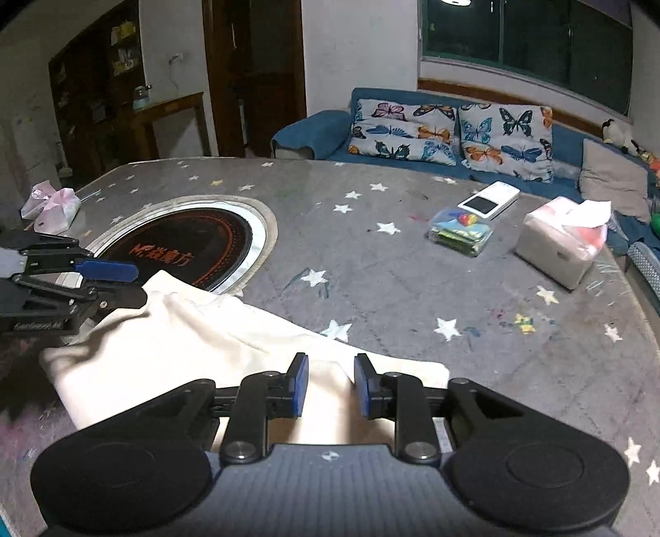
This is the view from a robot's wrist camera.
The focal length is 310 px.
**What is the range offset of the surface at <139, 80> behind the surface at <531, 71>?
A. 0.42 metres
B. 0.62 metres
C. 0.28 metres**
A

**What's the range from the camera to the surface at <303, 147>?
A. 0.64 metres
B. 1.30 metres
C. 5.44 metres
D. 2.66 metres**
B

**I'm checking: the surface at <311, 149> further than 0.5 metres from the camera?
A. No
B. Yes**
B

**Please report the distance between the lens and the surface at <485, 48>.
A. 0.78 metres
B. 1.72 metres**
B

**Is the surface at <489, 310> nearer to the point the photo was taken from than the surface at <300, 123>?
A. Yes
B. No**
A

